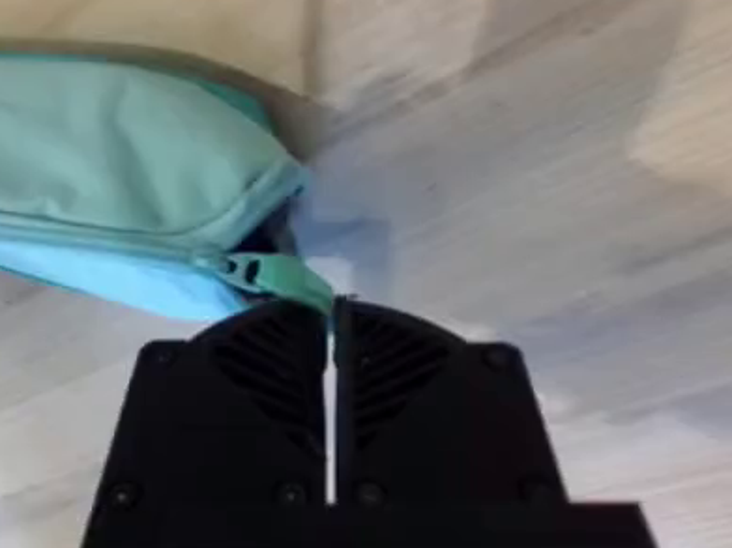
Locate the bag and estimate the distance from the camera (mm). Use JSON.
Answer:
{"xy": [19, 152], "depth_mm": 202}

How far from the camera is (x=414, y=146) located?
0.257m

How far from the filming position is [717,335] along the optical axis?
26.7 centimetres

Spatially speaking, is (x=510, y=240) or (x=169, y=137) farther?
(x=510, y=240)

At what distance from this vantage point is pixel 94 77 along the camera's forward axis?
216mm

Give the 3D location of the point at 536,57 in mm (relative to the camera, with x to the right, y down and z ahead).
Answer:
(59, -76, 241)

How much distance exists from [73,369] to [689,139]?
279 mm

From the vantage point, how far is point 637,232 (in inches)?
10.13

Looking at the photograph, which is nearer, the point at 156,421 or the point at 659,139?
the point at 156,421

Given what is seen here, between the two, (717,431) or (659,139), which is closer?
(659,139)

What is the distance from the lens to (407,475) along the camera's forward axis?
0.134 metres

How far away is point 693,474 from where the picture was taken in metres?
0.290

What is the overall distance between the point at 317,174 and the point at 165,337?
10.8 cm

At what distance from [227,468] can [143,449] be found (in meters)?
0.018

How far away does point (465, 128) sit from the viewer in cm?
25.3

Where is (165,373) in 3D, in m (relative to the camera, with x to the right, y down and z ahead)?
(-0.047, 0.023, 0.157)

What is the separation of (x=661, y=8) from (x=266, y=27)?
136 millimetres

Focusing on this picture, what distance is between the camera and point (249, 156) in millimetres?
210
